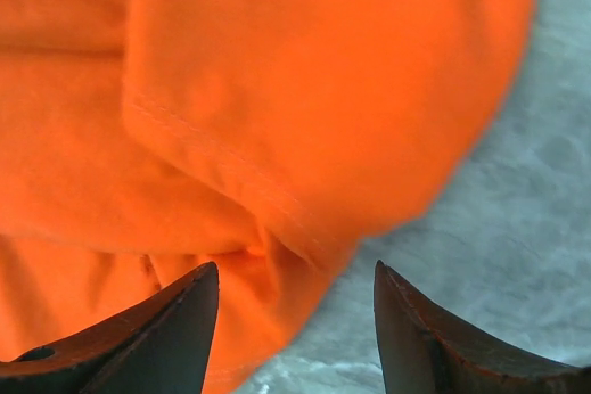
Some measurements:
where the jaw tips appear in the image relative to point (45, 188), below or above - below
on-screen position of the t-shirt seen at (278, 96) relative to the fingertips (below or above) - above
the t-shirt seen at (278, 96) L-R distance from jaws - 6 mm to the left
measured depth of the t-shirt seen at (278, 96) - 151 mm
